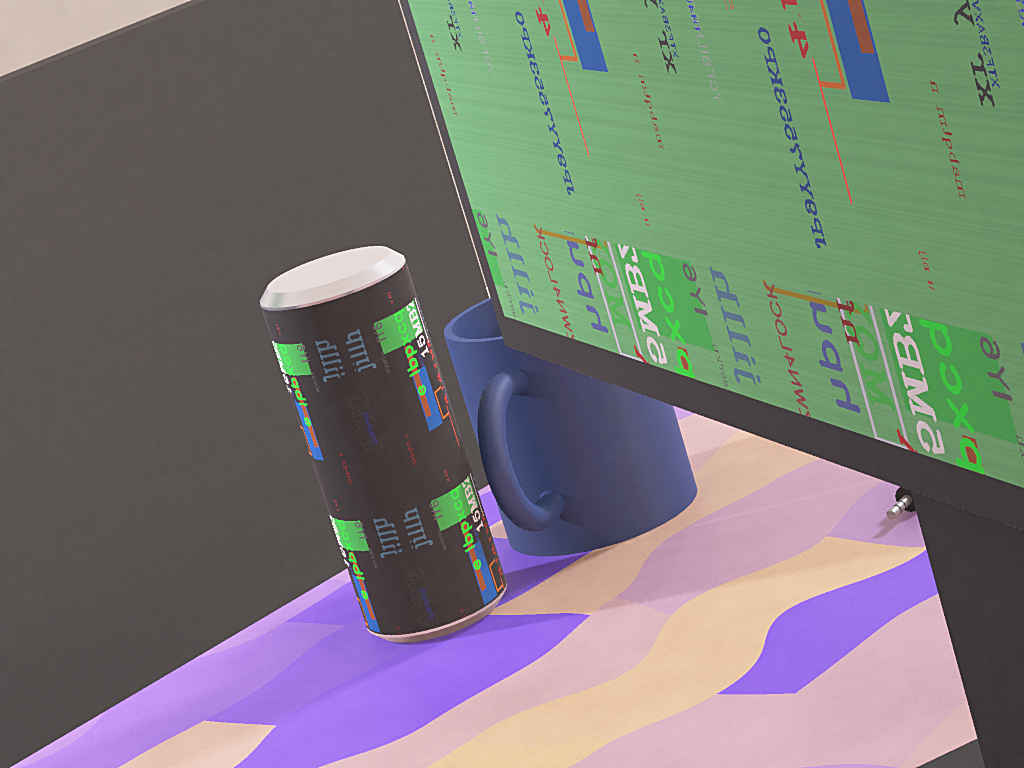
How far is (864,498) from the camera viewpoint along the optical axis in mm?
1004

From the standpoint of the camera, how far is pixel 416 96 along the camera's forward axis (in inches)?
60.55

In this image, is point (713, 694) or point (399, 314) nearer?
point (713, 694)

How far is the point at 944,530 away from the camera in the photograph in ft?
2.121

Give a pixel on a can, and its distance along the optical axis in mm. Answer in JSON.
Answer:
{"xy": [384, 443], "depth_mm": 973}

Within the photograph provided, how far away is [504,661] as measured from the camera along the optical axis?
955mm

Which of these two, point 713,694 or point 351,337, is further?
point 351,337

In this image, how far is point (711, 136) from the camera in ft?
2.161

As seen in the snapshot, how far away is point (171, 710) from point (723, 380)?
14.37 inches

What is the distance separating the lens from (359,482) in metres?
0.978

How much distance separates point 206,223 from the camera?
1.444 meters

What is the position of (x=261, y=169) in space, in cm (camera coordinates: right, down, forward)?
(-13.1, -11.2, 146.8)

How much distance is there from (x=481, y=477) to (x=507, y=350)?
0.558 m

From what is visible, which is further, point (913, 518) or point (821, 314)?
point (913, 518)

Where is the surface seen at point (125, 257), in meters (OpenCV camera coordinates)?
(-0.194, -0.063, 1.411)

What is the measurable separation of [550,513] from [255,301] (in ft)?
1.568

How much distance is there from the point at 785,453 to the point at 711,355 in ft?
1.228

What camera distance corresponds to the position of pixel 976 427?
591mm
